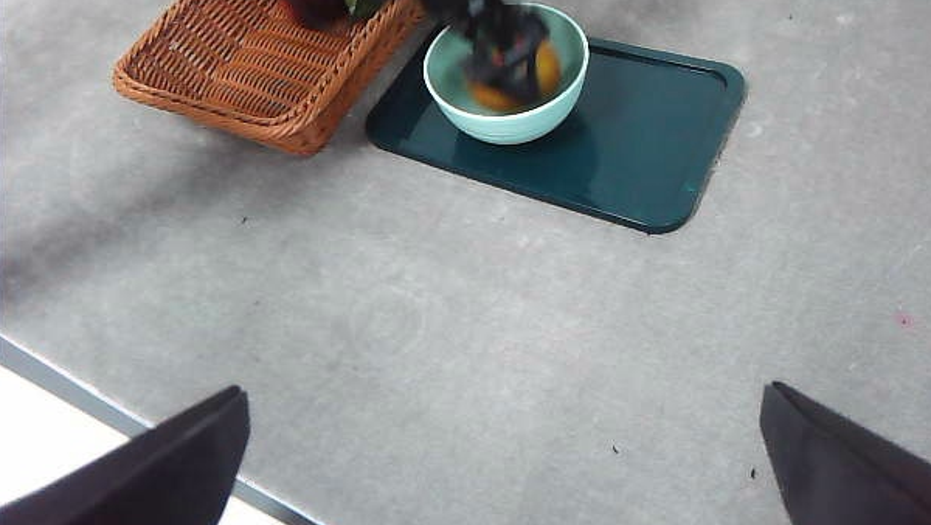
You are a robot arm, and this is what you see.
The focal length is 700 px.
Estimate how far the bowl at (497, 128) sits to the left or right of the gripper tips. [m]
Left: 0.005 m
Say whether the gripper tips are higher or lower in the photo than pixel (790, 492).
Higher
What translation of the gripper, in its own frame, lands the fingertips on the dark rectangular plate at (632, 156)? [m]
Right: 0.093 m; down: 0.056 m; forward: 0.390 m
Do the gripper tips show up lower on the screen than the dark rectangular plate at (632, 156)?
Yes
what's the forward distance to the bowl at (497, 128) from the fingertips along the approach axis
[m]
Roughly 0.366 m
